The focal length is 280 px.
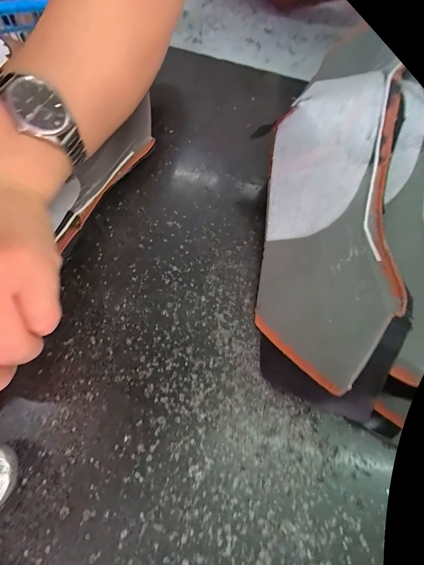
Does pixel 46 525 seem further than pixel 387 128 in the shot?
No

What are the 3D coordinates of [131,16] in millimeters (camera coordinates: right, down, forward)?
(-53, -176, 182)

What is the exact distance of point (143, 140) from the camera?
0.22 metres

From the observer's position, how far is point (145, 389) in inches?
6.22

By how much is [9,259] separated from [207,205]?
0.14 m

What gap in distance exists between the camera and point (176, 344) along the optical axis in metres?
0.17

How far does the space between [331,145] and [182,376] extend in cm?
16.5

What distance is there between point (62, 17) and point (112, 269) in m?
0.17

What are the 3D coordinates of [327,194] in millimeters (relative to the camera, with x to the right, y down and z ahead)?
(72, -55, 172)

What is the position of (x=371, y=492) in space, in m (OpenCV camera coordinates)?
(0.084, 0.111, 0.145)

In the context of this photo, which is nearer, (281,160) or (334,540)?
(334,540)

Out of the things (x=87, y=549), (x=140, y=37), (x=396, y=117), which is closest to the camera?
(x=87, y=549)

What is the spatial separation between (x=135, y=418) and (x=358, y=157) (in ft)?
0.65

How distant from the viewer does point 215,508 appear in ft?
0.45

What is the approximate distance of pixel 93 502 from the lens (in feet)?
0.44

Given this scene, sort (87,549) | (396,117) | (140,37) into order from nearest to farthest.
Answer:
1. (87,549)
2. (396,117)
3. (140,37)

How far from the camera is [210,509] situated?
137 millimetres

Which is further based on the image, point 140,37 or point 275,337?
point 140,37

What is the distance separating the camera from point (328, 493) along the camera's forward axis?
0.471 feet

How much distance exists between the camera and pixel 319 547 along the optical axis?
13.4cm

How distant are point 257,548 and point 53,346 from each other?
0.492 feet

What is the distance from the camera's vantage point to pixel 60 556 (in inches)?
4.97

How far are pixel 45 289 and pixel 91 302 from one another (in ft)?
0.17
